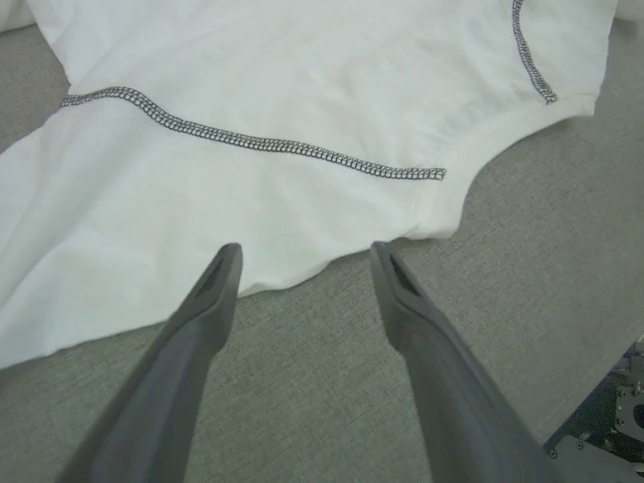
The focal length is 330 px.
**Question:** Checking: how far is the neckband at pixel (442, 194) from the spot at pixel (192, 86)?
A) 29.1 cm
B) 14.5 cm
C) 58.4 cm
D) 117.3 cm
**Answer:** B

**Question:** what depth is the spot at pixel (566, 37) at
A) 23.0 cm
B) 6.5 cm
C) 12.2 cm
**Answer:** A

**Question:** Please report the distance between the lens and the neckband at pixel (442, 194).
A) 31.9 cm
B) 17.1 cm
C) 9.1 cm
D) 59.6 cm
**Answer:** B

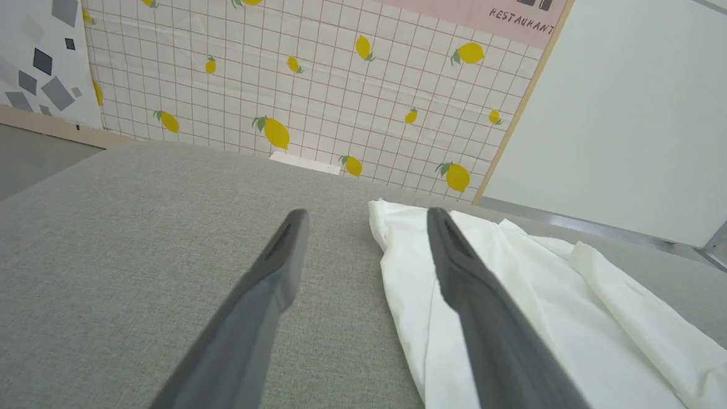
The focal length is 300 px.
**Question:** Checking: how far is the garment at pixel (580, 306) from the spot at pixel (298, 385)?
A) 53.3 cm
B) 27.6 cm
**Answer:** B

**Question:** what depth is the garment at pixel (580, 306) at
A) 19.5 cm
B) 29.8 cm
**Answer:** B

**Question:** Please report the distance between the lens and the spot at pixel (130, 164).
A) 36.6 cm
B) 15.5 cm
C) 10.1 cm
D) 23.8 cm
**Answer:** A

